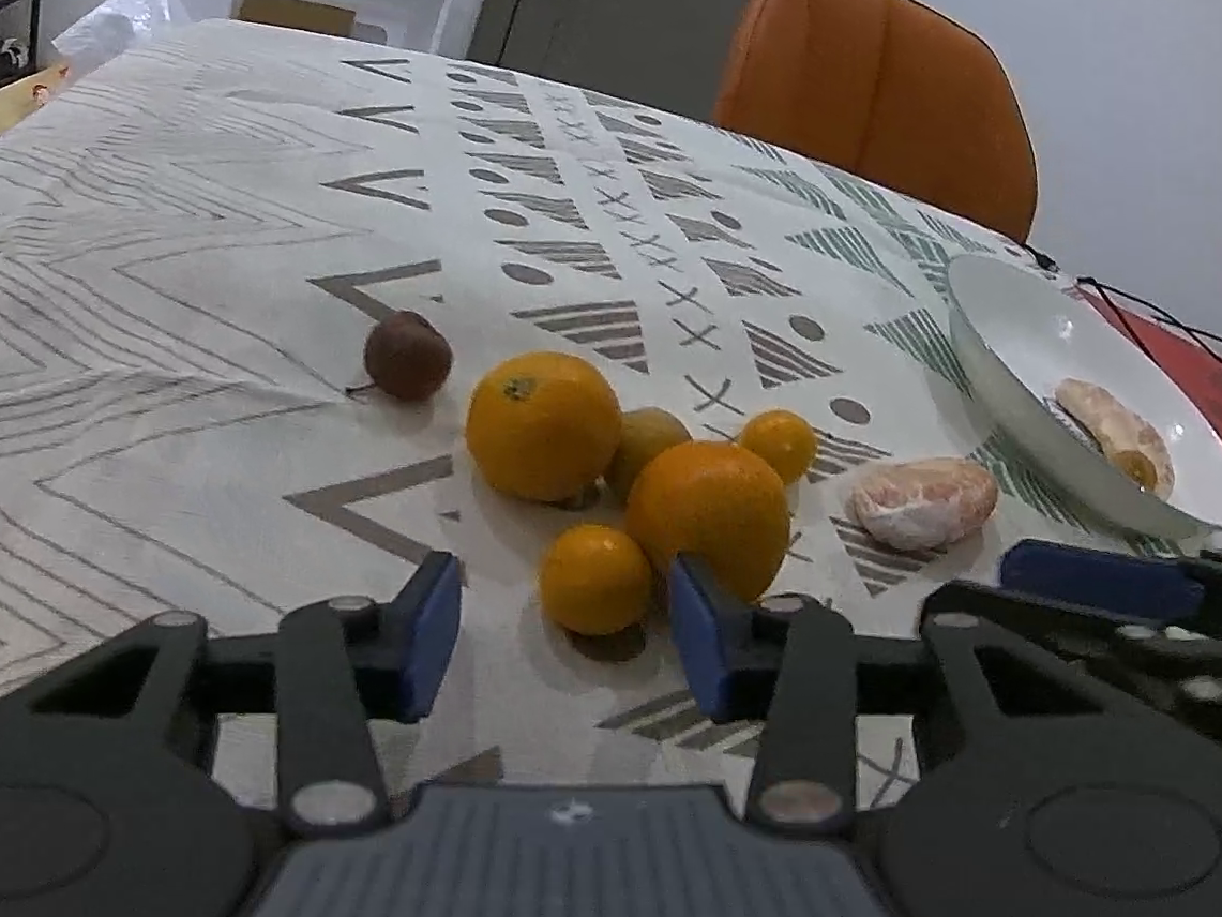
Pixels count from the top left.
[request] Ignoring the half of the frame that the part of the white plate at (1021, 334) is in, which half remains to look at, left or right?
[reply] Left.
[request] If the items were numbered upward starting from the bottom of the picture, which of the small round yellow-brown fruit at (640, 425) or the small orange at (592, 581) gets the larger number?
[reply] The small round yellow-brown fruit.
